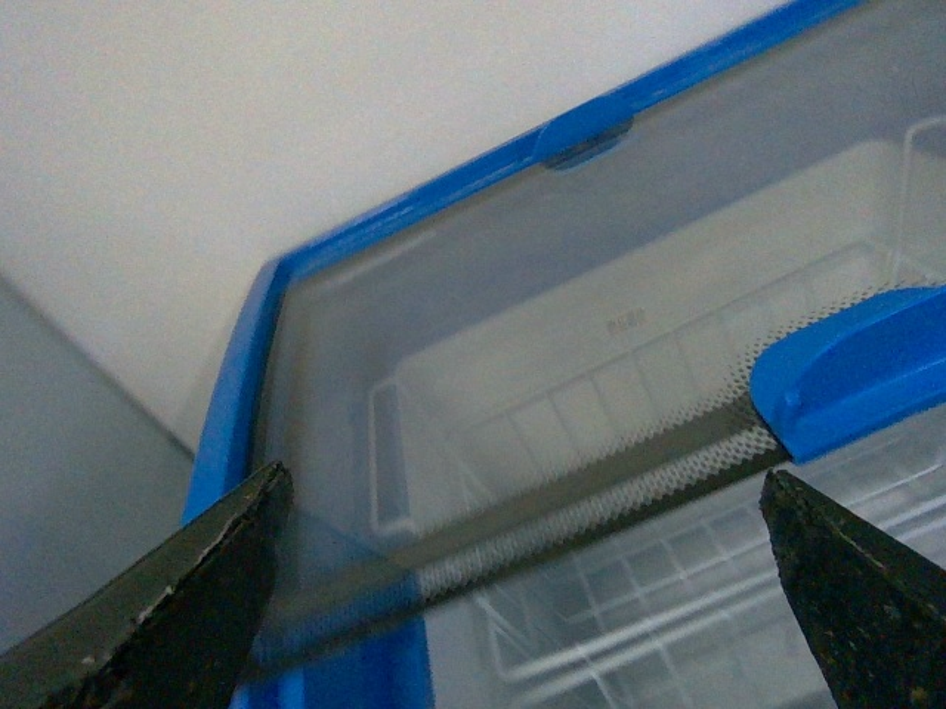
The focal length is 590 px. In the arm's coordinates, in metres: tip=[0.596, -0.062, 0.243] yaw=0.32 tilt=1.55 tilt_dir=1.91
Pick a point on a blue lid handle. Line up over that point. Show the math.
Blue lid handle: at (858, 371)
Spot straight below the gripper: (656, 697)
Gap right in the picture ≈ 0.084 m
Gap up in the picture ≈ 0.068 m
Picture right, in the arm's axes = (cos(yaw), sin(yaw)) = (cos(0.32), sin(0.32)) = (0.949, 0.315)
Picture up, in the arm's axes = (-sin(yaw), cos(yaw)) = (-0.315, 0.949)
Move = gap right × picture right + gap up × picture up = 0.084 × (0.949, 0.315) + 0.068 × (-0.315, 0.949) = (0.058, 0.091) m
New position = tip + move = (0.596, -0.062) + (0.058, 0.091) = (0.654, 0.029) m
Distance to move = √(0.058² + 0.091²) = 0.108 m
Lined up already (within 0.02 m)? 0.108 ≥ 0.02, so no
